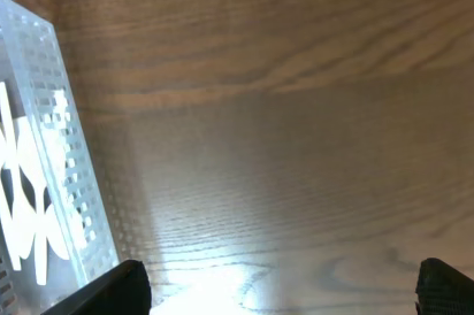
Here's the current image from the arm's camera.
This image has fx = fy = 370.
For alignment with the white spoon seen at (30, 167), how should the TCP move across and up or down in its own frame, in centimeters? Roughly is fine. left 24, then down 9
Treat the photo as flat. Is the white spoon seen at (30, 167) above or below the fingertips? above
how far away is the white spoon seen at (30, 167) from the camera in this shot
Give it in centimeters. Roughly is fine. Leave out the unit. 35
